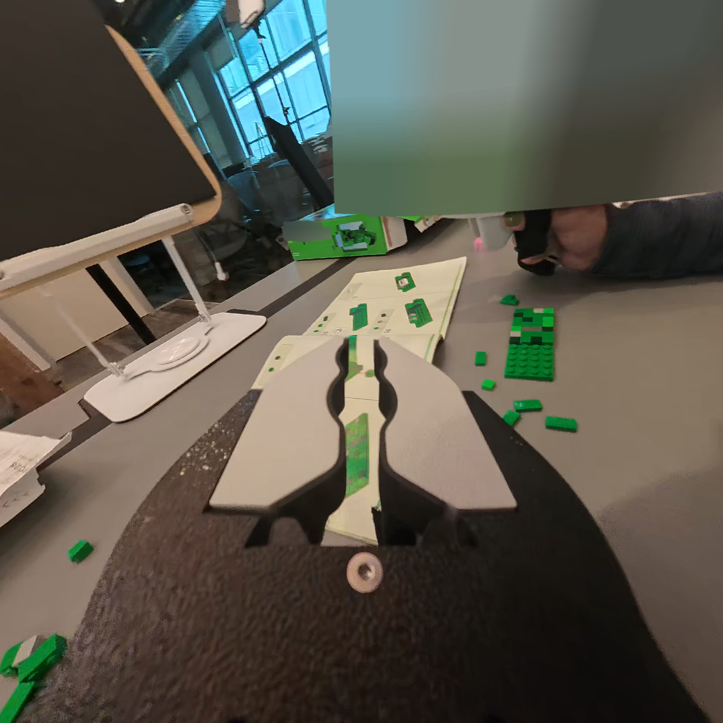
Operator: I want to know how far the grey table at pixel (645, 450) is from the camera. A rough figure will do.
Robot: 6 inches
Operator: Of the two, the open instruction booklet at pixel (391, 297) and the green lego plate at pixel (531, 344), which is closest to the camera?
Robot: the green lego plate
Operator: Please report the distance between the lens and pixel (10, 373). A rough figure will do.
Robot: 67 inches
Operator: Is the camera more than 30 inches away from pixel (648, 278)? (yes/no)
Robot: no
